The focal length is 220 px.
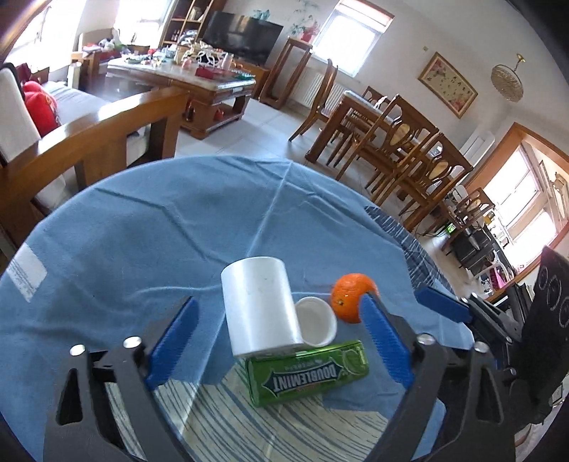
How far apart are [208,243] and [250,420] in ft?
0.404

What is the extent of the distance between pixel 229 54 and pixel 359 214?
6.604ft

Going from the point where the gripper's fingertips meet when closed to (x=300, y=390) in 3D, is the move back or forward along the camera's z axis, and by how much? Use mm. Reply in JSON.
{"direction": "back", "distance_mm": 28}

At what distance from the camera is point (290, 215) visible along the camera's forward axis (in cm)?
21.3

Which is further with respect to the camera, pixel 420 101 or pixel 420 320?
pixel 420 101

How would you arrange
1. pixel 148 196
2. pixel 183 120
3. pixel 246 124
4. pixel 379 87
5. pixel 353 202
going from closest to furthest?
1. pixel 148 196
2. pixel 353 202
3. pixel 183 120
4. pixel 246 124
5. pixel 379 87

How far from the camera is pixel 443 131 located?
8.187ft

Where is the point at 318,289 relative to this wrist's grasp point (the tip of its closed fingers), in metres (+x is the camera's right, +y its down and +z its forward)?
(0.032, 0.006, 0.043)

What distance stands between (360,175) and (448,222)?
163.4cm

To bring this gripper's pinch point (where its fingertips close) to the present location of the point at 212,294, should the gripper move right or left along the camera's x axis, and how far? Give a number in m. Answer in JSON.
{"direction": "left", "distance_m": 0.043}

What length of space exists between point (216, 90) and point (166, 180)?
1.506 m

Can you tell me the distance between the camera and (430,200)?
66.42 inches

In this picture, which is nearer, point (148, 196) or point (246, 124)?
point (148, 196)

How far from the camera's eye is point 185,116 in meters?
1.483

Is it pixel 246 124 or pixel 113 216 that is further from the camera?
pixel 246 124

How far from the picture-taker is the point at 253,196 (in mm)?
203

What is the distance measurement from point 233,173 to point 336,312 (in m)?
0.159

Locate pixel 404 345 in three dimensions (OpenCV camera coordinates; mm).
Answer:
(48, 41, 67)

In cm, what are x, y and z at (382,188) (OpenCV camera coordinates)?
(93.0, -45.2, 179.1)

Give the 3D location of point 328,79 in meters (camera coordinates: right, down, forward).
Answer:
(0.496, -1.593, 1.734)

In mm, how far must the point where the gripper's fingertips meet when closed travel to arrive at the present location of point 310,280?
53

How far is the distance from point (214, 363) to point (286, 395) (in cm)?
4.4

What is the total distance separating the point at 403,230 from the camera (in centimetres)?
30.2

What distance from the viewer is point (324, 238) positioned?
0.708 feet

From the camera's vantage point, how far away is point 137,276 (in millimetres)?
115

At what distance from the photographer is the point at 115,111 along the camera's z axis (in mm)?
461

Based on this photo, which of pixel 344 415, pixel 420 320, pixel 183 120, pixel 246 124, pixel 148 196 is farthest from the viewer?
pixel 246 124
